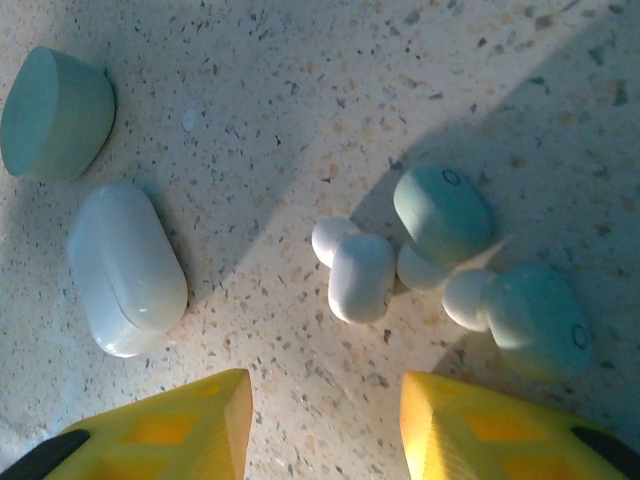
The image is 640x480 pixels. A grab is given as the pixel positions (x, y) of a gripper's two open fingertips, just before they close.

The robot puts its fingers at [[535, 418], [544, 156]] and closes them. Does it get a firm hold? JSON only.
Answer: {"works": true}

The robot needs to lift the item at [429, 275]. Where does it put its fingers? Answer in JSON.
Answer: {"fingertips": [[320, 345], [549, 156]]}

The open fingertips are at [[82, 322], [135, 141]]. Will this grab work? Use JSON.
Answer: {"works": false, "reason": "slips"}

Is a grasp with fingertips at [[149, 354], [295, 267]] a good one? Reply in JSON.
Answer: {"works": false, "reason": "finger_hits_object"}

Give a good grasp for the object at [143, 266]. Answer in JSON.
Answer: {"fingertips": [[117, 366], [176, 166]]}

